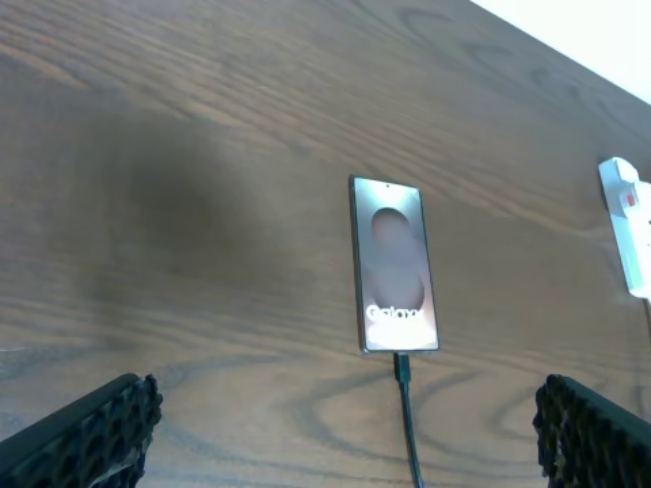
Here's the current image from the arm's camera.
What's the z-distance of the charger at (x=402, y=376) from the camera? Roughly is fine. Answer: 37 cm.
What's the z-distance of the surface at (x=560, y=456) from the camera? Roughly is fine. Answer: 8 cm.
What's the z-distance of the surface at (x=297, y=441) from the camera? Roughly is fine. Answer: 32 cm.
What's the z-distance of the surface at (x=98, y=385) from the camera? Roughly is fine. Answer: 27 cm.
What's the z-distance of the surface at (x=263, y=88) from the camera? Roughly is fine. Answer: 40 cm.
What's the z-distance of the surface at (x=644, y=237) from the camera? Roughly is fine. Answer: 58 cm.
